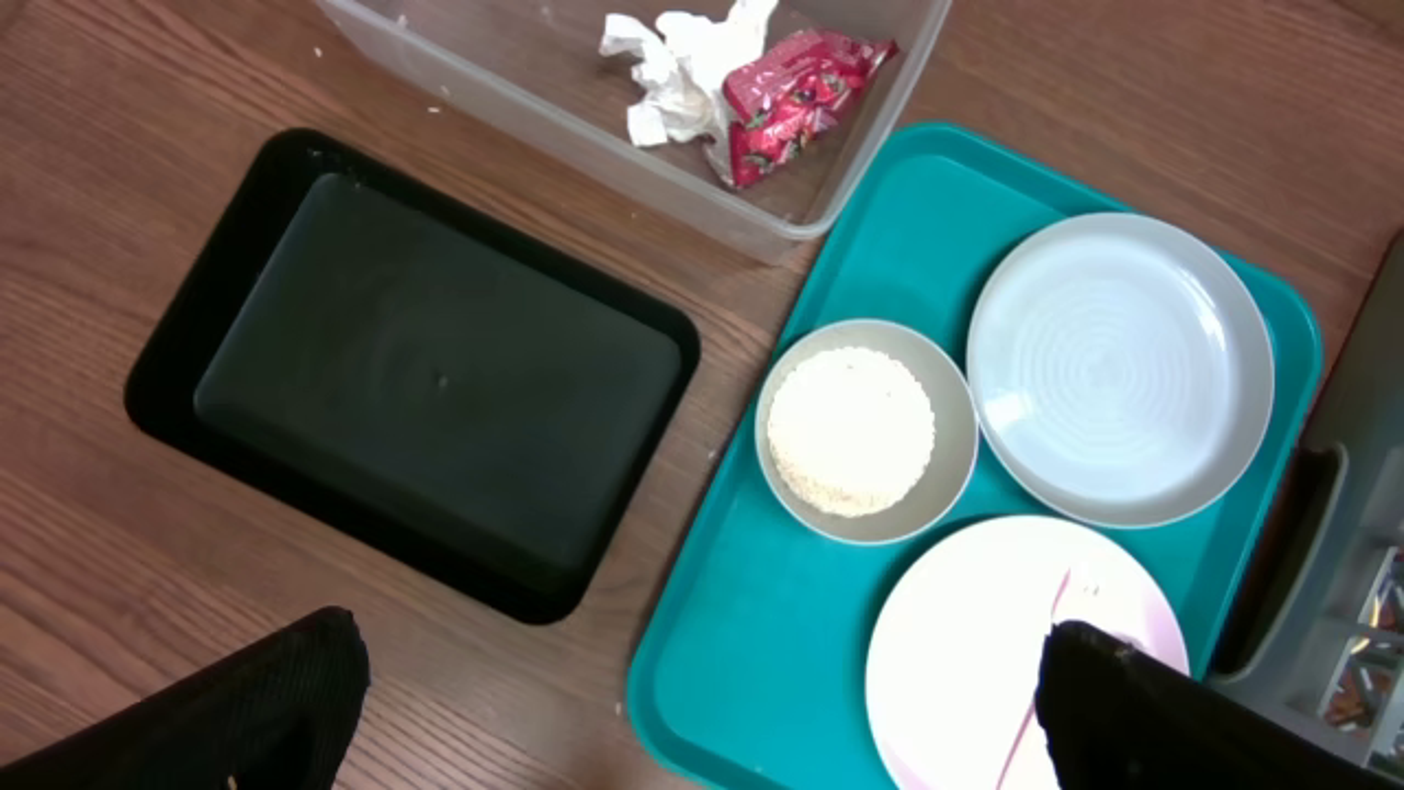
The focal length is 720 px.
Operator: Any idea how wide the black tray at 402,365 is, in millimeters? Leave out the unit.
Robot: 272
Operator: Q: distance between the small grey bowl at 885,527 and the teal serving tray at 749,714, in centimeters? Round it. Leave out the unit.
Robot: 13
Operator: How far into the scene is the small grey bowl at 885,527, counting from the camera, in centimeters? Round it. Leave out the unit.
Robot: 40
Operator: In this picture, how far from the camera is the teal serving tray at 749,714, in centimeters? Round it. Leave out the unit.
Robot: 41
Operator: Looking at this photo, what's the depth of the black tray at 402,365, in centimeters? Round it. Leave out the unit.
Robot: 42
